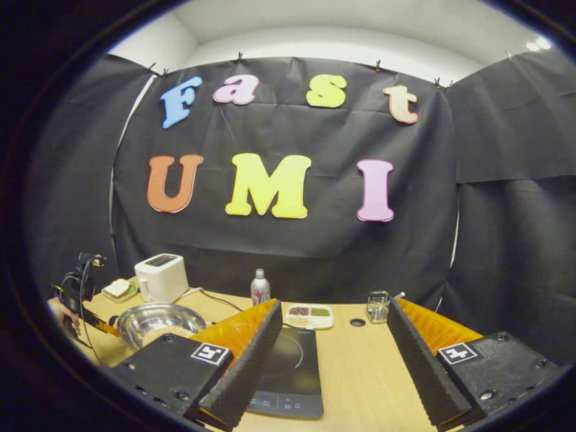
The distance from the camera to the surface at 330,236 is 34.5 inches.
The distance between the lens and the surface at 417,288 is 31.7 inches.
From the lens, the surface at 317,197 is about 35.1 inches away.
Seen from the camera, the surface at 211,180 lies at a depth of 36.7 inches.
